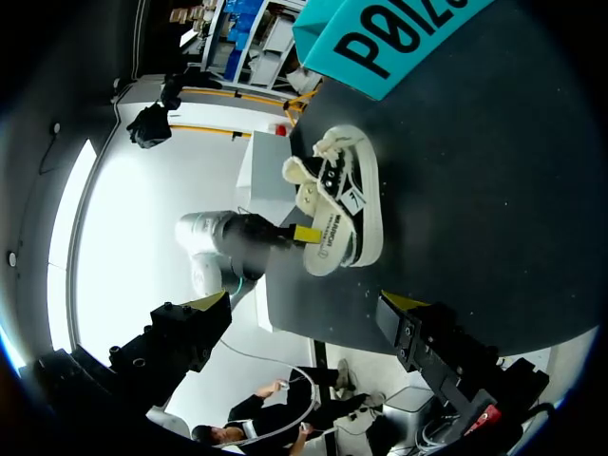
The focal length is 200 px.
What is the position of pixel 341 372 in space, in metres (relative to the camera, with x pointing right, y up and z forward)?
(0.297, -1.197, 1.291)

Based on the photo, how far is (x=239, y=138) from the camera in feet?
6.642

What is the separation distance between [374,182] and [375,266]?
0.430ft

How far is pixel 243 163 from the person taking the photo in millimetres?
779

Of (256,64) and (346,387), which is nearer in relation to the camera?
(346,387)

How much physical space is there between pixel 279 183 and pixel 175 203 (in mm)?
1477

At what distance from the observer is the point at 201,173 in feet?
5.733

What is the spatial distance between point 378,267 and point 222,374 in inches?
68.59

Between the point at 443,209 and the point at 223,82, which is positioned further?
the point at 223,82

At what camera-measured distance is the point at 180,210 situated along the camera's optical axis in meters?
1.569

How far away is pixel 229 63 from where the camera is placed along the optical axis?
5.225 ft

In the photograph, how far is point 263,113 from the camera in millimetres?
2083

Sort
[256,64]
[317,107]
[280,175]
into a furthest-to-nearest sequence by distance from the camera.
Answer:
1. [256,64]
2. [280,175]
3. [317,107]

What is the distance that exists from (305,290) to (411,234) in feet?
1.128

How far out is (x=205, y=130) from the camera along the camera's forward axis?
137.5 centimetres

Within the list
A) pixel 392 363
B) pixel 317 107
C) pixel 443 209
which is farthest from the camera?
pixel 392 363

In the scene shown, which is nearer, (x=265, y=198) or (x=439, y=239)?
(x=439, y=239)

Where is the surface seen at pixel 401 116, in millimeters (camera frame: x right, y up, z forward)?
(150, 170, 253)

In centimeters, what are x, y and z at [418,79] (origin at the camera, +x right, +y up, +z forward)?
(17.4, 22.5, 21.0)

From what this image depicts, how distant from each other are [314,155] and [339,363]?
1670 mm

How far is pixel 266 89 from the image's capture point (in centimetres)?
201.6

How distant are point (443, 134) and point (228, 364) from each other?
6.231 ft

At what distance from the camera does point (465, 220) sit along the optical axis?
17.1cm
